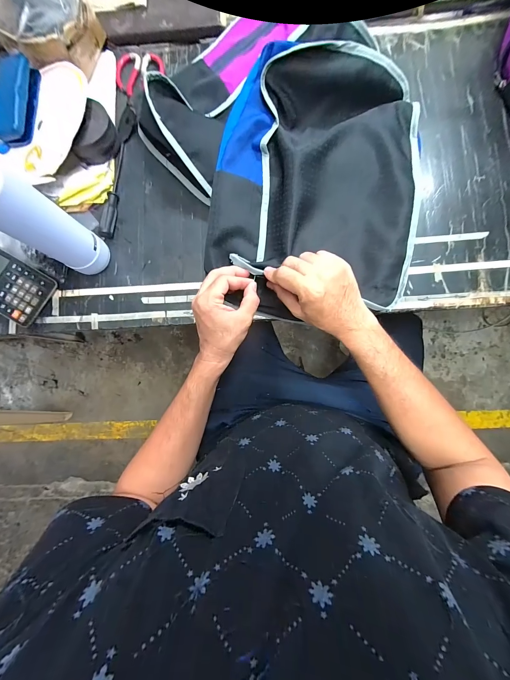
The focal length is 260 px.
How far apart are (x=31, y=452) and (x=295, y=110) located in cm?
173.5

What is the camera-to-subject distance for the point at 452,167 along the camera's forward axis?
1.625 feet

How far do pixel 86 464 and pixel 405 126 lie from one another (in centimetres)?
166.1

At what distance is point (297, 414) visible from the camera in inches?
15.42

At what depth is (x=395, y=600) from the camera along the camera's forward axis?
0.564ft

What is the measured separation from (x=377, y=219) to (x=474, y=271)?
233 millimetres

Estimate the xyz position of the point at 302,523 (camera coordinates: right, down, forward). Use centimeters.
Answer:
(4.2, 16.4, 22.8)

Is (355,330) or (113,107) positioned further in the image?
(113,107)

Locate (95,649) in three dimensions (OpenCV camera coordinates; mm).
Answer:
(-94, 183, 151)

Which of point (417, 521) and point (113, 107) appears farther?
point (113, 107)

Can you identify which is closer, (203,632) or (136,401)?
(203,632)

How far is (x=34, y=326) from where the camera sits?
48.4 centimetres

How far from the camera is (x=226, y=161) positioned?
1.264ft

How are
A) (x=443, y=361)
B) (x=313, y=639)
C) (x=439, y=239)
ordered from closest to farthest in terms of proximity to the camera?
1. (x=313, y=639)
2. (x=439, y=239)
3. (x=443, y=361)

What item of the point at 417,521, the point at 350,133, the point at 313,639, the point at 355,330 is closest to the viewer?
the point at 313,639

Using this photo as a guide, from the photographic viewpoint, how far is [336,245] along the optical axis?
0.417 m

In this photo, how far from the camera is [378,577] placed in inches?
7.31

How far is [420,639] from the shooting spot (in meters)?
0.154

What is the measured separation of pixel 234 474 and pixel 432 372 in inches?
48.75

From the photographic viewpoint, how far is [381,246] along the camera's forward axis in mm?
410

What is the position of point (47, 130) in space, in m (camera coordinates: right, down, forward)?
(-0.389, -0.393, 0.479)

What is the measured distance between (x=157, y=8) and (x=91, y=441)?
149.9cm

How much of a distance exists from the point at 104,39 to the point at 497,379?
1730 millimetres
